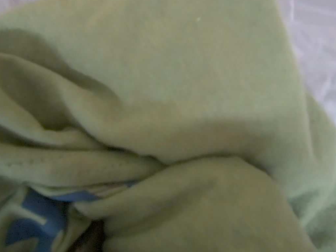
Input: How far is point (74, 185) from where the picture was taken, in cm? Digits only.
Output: 8.3
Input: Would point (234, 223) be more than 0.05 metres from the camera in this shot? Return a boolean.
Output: True
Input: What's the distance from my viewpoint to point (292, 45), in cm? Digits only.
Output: 10.9
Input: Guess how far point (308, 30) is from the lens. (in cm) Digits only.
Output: 10.8
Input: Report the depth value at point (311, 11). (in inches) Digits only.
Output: 4.2
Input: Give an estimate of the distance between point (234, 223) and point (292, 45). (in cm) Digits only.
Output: 8.9
